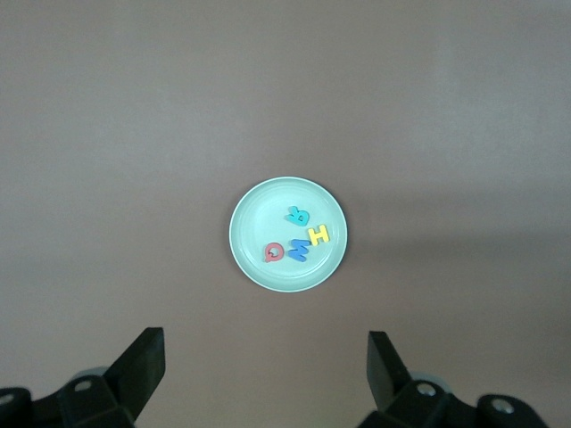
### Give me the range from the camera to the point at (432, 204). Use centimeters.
60.1

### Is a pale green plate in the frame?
yes

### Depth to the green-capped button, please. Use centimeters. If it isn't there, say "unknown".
unknown

